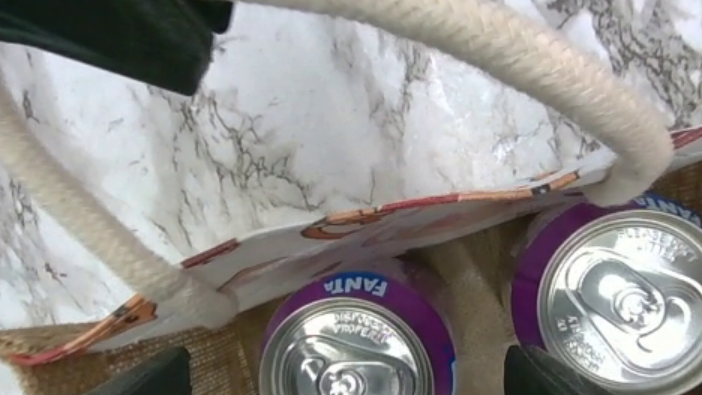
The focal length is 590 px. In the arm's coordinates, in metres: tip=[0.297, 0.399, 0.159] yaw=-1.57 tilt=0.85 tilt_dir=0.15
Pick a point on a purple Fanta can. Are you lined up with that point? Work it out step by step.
Purple Fanta can: pixel (627, 292)
Going straight down, the gripper lands at: (365, 340)
Error right in the image ≈ 0.074 m
Error up in the image ≈ 0.015 m
Image right, in the arm's axes = (cos(yaw), sin(yaw)) = (cos(-1.57), sin(-1.57)) = (0.001, -1.000)
Image up, in the arm's axes = (-sin(yaw), cos(yaw)) = (1.000, 0.001)
Move = error right × image right + error up × image up = 0.074 × (0.001, -1.000) + 0.015 × (1.000, 0.001) = (0.015, -0.074) m
Goal = tip + move = (0.297, 0.399) + (0.015, -0.074) = (0.312, 0.325) m
Length of the move = √(0.015² + (-0.074)²) = 0.076 m
Lined up (within 0.02 m)? 0.076 ≥ 0.02, so no
